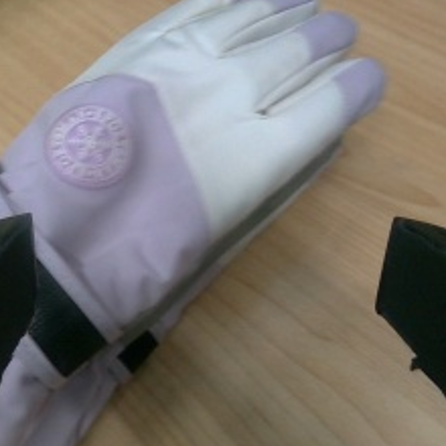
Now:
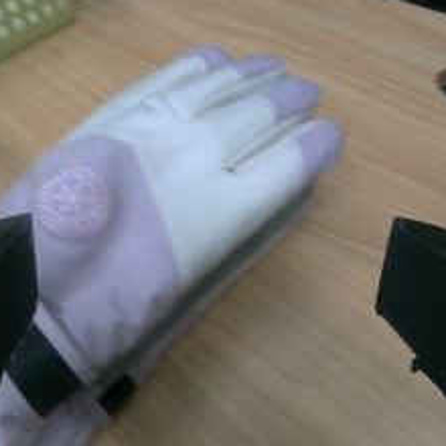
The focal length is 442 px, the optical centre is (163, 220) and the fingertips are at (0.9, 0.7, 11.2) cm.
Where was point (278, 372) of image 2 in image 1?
[304, 328]
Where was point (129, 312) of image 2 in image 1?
[156, 266]
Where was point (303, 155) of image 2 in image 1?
[342, 96]
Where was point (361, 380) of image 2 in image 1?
[390, 336]
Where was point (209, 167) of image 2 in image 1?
[240, 109]
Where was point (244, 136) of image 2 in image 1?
[277, 75]
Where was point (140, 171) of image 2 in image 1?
[164, 113]
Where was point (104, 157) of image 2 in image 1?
[124, 97]
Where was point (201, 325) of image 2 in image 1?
[223, 280]
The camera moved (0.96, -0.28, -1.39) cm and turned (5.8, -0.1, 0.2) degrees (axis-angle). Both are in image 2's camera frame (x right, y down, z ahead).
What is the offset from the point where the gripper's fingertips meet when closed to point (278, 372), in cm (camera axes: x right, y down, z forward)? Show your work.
Same point in image 1: (304, 328)
Lens distortion: small
With the camera's turn undone = (304, 328) rotated by (-5.8, 0.1, -0.2) degrees = (310, 376)
Shift in x = 310 - 278 = 32 px
Pixels from centre = 310 - 163 = 147 px
Depth = (focal length * move right - pixels from centre * move ahead) / shift = (442 * 0.96 - 147 * (-1.39)) / 32 = (424.32 - (-204.33)) / 32 = 628.65 / 32 = 19.6 cm
Right of the camera = (x - centre x) * depth / focal length = (278 - 163) * 19.6 / 442 = 5.1 cm
Down from the camera = (y - centre y) * depth / focal length = (372 - 220) * 19.6 / 442 = 6.7 cm
From the fingertips = (right, down, depth) - fingertips = (5.1, 6.7, 19.6) - (0.9, 0.7, 11.2) = (4.2, 6.0, 8.4) cm
Would closing now pinch that exact spot? no
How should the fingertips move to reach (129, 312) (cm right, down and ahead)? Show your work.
Same point in image 1: (156, 266)
Lens distortion: small
With the camera's turn undone = (156, 266) rotated by (-5.8, 0.1, -0.2) degrees = (157, 312)
Shift in x = 157 - 129 = 28 px
Pixels from centre = 157 - 163 = -6 px
Depth = (focal length * move right - pixels from centre * move ahead) / shift = (442 * 0.96 - (-6) * (-1.39)) / 28 = (424.32 - 8.34) / 28 = 415.98 / 28 = 14.9 cm
Right of the camera = (x - centre x) * depth / focal length = (129 - 163) * 14.9 / 442 = -1.1 cm
Down from the camera = (y - centre y) * depth / focal length = (312 - 220) * 14.9 / 442 = 3.1 cm
From the fingertips = (right, down, depth) - fingertips = (-1.1, 3.1, 14.9) - (0.9, 0.7, 11.2) = (-2.0, 2.4, 3.7) cm
Would closing now pinch that exact spot? no
